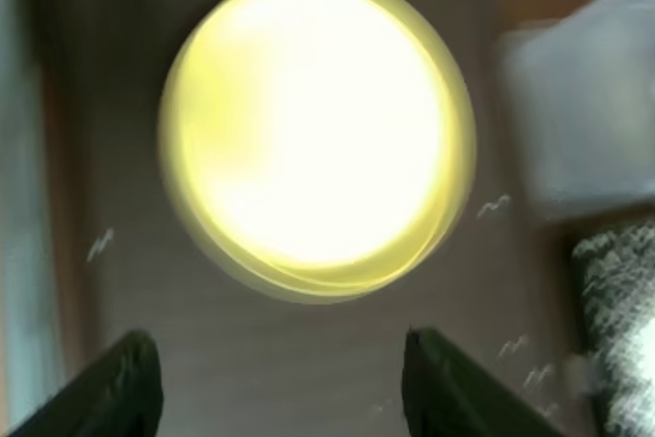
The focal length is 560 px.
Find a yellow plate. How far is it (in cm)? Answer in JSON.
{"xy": [318, 121], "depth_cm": 34.5}
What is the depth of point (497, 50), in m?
0.40
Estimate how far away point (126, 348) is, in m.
0.08
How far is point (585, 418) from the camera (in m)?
0.37
